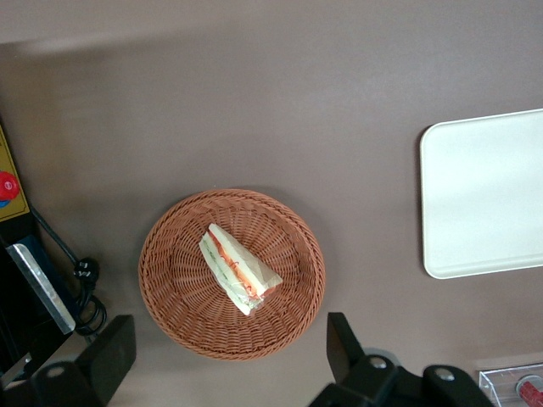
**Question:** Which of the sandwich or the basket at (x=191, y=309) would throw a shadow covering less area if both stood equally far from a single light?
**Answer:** the sandwich

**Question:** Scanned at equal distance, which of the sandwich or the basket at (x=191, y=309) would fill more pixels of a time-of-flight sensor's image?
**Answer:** the basket

